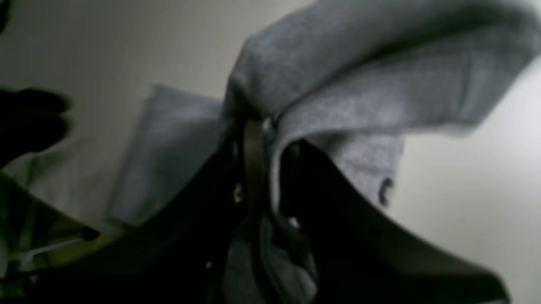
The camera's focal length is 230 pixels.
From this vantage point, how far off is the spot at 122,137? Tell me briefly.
Roughly 10 inches.
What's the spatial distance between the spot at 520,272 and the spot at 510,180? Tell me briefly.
My estimate is 3 inches.
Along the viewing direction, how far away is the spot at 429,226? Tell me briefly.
The spot at 429,226 sits about 8 inches away.
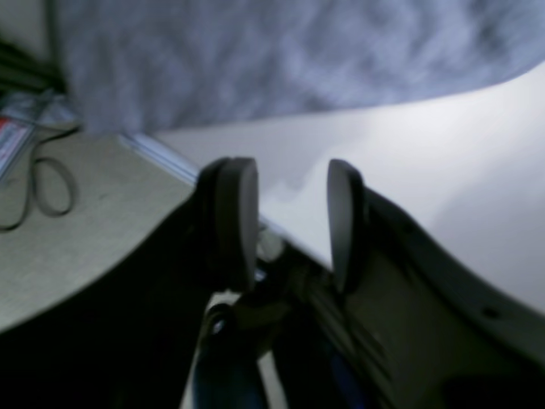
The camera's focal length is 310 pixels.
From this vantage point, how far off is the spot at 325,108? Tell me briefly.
Roughly 8 inches.
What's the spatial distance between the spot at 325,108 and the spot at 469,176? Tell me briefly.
My estimate is 5 inches.
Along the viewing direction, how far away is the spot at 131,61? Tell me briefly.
The spot at 131,61 sits about 7 inches away.
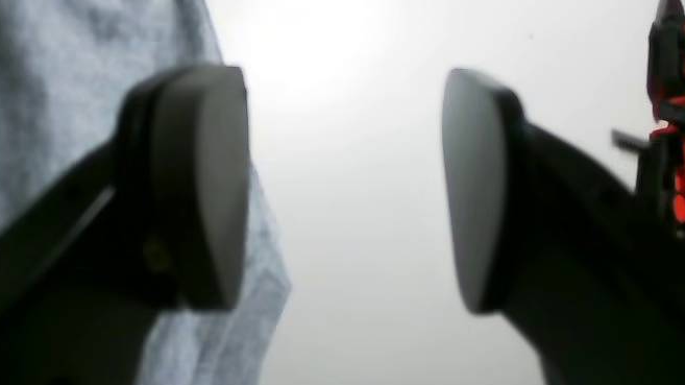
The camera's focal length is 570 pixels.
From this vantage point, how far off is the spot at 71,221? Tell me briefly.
Roughly 3 inches.
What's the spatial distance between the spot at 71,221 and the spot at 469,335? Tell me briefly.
My estimate is 11 inches.
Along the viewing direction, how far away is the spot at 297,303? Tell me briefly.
The spot at 297,303 sits about 11 inches away.
